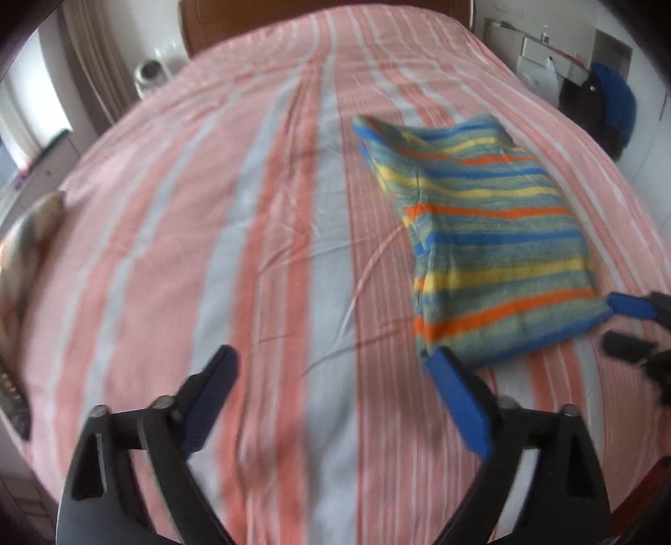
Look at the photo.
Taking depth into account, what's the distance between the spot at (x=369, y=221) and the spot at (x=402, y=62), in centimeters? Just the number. 66.9
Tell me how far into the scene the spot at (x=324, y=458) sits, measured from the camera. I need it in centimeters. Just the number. 11.6
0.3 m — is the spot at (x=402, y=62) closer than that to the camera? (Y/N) N
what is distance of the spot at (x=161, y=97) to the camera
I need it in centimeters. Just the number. 57.9
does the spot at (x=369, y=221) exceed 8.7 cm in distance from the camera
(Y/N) Y
